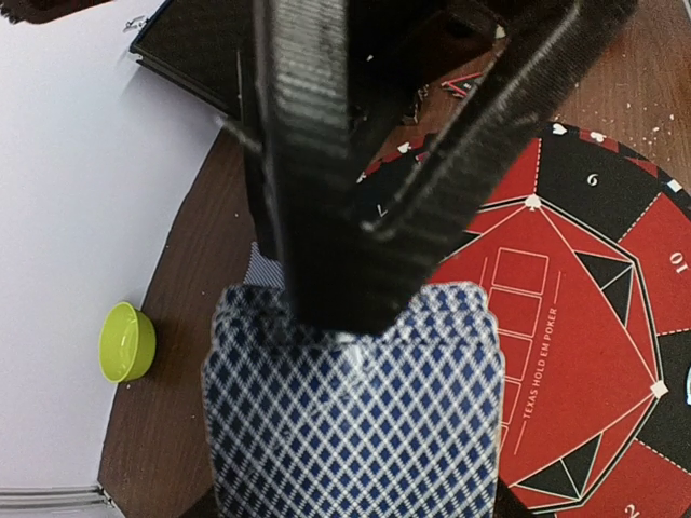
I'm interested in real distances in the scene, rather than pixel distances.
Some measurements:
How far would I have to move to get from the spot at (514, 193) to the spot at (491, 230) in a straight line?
Roughly 44 millimeters
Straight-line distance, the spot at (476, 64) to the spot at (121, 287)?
Roughly 579 millimeters
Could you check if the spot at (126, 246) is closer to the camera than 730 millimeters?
Yes
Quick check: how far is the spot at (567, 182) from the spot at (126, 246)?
Roughly 565 millimeters
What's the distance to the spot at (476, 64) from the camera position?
Roughly 385 millimeters
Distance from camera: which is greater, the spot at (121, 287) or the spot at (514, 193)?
The spot at (121, 287)
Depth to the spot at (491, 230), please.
Roughly 316 millimeters
